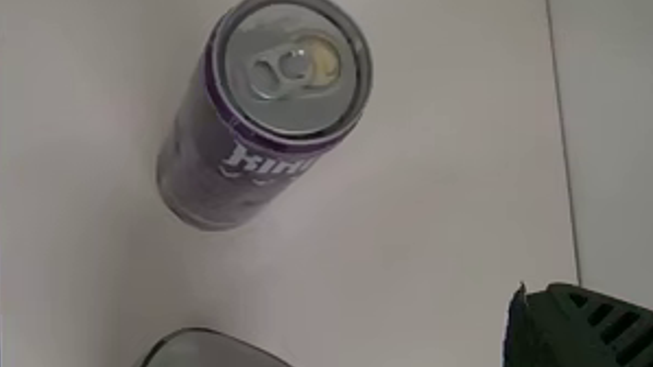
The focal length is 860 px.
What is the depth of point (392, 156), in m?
0.450
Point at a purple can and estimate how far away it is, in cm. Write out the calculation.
Location: (280, 88)
Edge pixels: (194, 79), (332, 148)
Apparent size = sqrt((332 - 194)^2 + (148 - 79)^2) = 154 px
Real size ≈ 5.2 cm
Distance from the camera = focal length * real size / apparent size = 860 * 5.2 / 154 = 29.0 cm
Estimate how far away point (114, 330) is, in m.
0.402
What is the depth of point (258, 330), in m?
0.419
